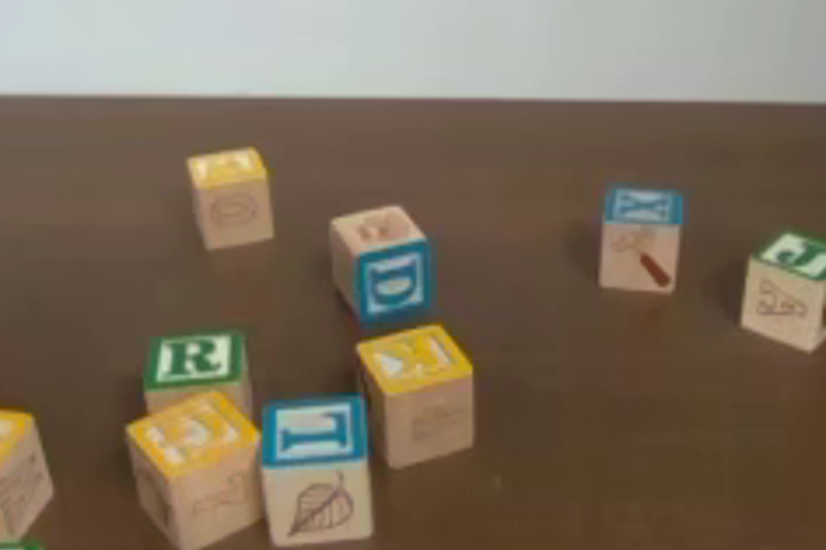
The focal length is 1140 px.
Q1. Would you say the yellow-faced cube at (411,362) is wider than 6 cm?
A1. no

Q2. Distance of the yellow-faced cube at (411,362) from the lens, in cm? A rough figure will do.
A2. approximately 36 cm

